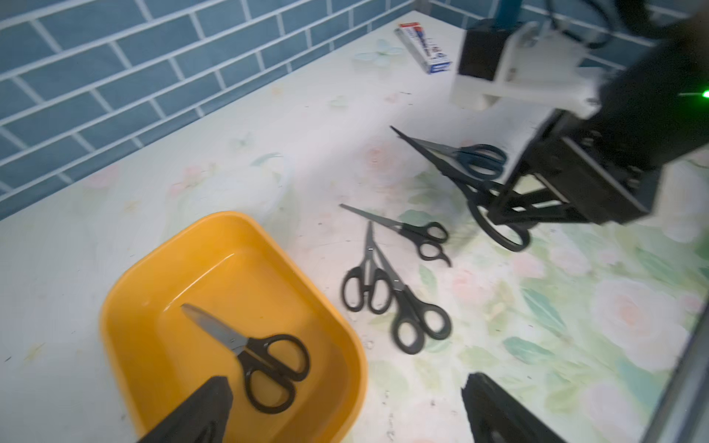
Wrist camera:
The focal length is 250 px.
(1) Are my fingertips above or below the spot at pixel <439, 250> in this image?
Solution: In the image, the fingertips are below the spot at pixel <439, 250>.
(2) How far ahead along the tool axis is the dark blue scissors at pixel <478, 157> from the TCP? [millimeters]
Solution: 319 mm more.
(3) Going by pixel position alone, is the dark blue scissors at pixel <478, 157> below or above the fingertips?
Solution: The dark blue scissors at pixel <478, 157> appears above the fingertips in the picture.
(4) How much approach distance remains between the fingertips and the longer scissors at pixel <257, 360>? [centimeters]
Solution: 11.0 cm or so.
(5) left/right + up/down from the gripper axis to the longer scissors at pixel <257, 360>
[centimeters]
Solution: To line the gripper up with the longer scissors at pixel <257, 360> in its own frame, it should move 9.1 cm left and 13.1 cm down.
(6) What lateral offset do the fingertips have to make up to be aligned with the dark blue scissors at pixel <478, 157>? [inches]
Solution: Should be 7.8 in right.
